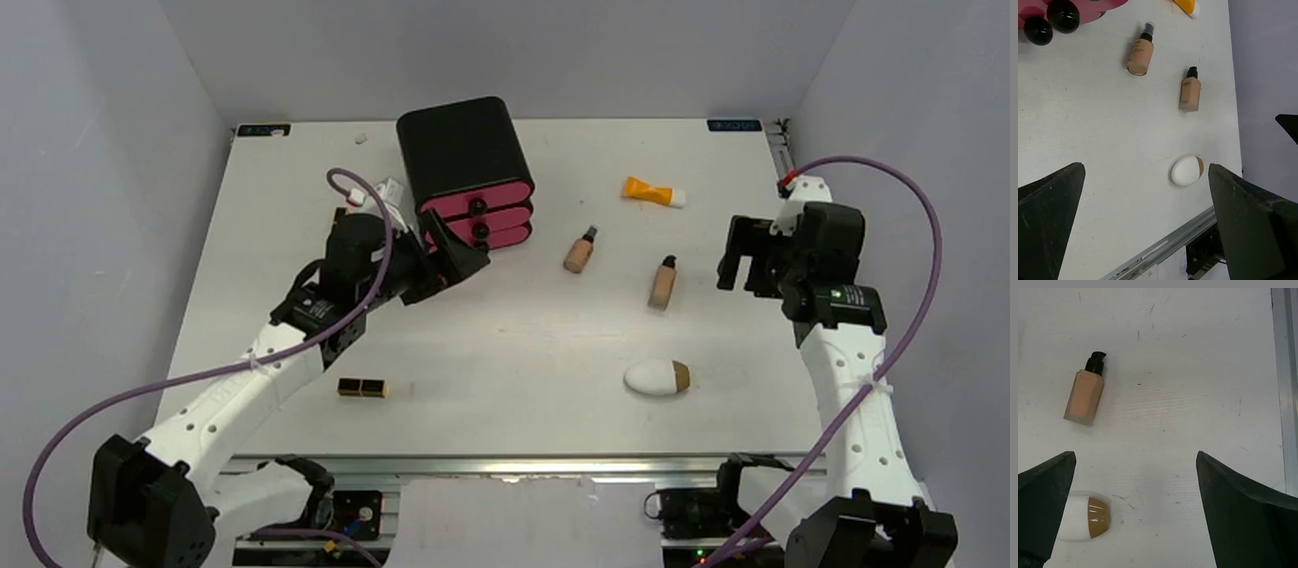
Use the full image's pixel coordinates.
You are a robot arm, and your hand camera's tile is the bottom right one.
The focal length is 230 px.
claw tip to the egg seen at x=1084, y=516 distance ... 0.197 metres.
